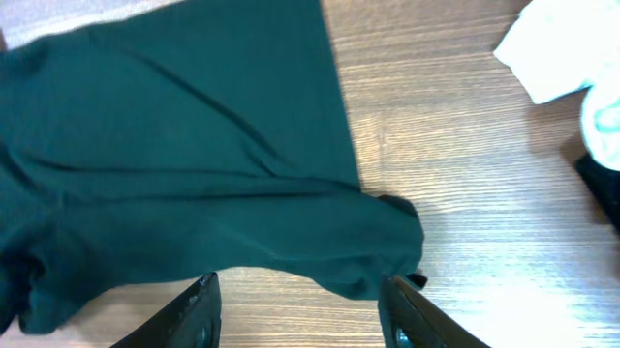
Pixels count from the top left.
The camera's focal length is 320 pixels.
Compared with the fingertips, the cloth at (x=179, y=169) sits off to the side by 0.14 metres to the left.
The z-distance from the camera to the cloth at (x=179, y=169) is 0.33 metres.
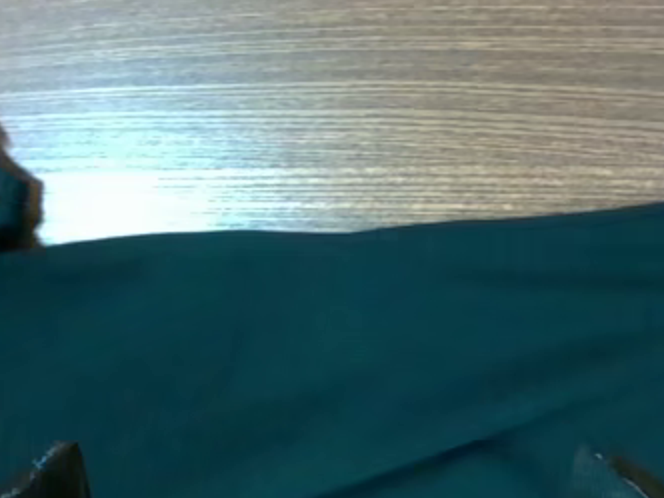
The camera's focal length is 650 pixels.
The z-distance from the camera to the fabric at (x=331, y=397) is 0.27 metres.
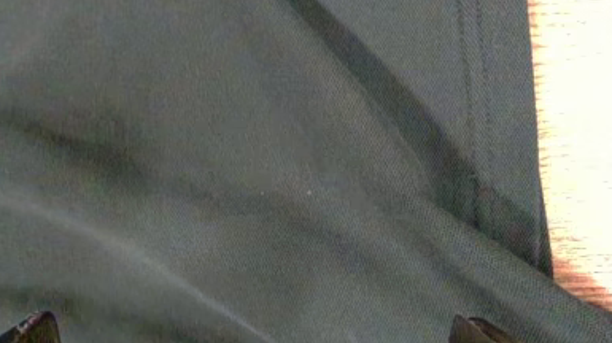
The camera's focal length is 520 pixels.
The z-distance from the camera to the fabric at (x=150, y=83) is 0.20 metres.
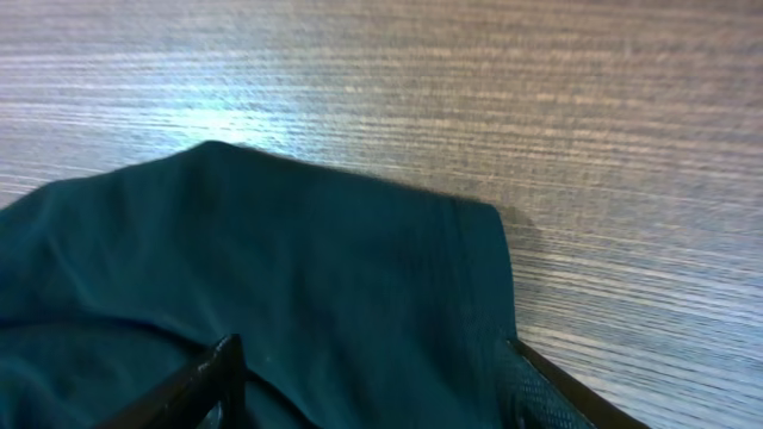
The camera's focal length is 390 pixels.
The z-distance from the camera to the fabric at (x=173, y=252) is 0.17 metres.
